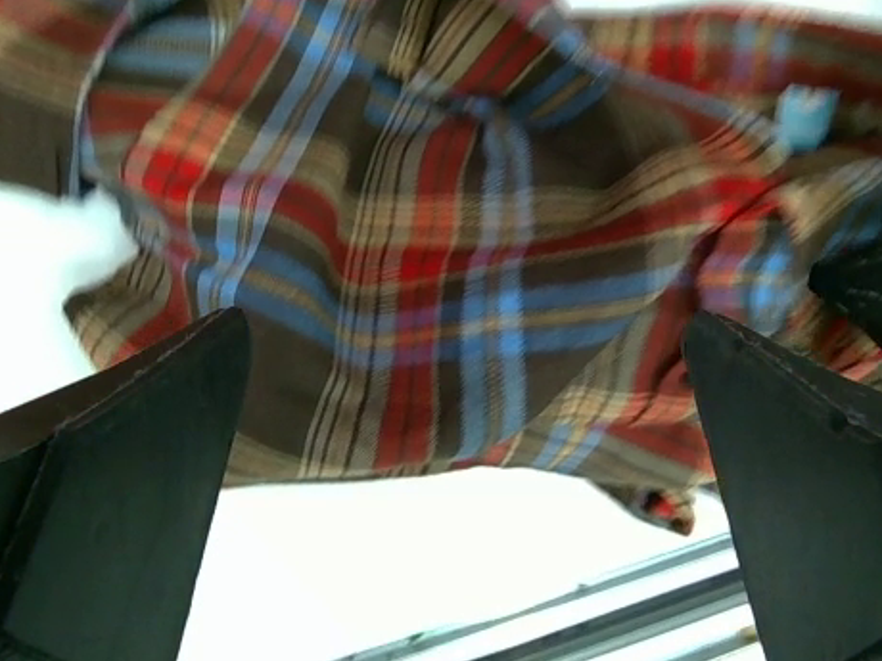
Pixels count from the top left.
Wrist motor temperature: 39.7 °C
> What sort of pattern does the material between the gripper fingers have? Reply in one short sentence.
It has a plaid pattern of crossing red, blue, tan and dark brown stripes.
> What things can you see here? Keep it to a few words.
Plaid cloth, white surface, dark gripper fingers, small light-blue object
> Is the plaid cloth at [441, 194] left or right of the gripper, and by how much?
left by 1.5 cm
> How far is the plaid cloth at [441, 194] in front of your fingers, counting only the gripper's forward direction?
12.4 cm
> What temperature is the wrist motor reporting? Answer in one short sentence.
The wrist motor is reporting 39.7 °C.
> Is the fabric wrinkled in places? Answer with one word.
Yes
